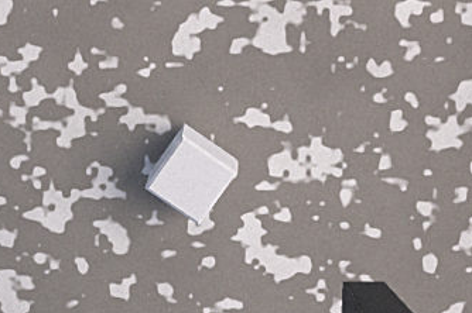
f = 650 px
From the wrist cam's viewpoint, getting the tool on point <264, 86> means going up.
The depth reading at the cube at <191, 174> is 22.9 centimetres.
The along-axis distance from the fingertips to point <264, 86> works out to 13.6 centimetres.
